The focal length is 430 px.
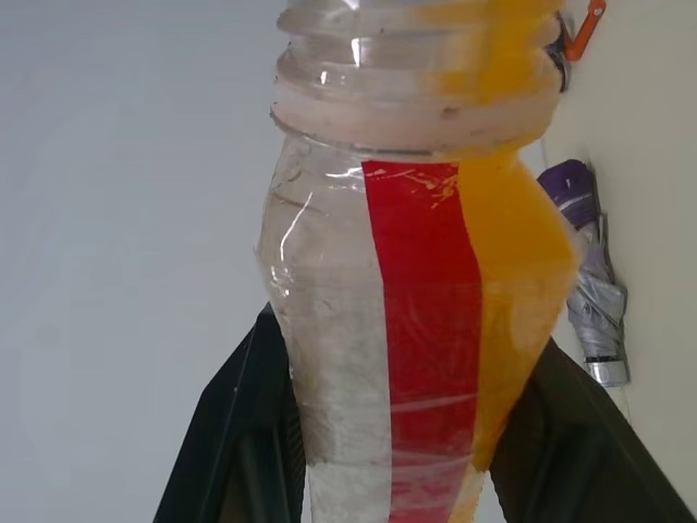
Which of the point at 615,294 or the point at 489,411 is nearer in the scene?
the point at 489,411

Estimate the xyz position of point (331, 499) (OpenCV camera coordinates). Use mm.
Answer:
(-3, 43, 80)

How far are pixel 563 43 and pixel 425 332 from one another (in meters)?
0.559

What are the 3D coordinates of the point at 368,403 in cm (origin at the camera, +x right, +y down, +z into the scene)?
(0.3, 2.1, 6.4)

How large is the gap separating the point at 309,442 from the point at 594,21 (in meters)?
0.521

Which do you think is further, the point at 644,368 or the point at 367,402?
the point at 644,368

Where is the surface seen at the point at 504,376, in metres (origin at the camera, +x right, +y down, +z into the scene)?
(0.022, 0.016, 0.062)

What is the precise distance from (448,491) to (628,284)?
421mm

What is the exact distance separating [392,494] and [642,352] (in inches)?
16.49

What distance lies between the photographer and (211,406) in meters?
0.061

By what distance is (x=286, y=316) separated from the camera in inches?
2.54

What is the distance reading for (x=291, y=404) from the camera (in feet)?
0.215

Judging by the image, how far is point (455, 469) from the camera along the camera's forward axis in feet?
0.236

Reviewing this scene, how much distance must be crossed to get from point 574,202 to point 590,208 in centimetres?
1.7

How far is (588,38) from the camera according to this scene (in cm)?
45.2

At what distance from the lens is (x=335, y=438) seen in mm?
69

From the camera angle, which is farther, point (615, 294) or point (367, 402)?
point (615, 294)

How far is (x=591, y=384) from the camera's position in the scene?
0.062m

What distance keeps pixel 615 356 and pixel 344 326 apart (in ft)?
1.495

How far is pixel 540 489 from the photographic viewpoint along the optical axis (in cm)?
6.1

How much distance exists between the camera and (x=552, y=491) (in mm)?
61
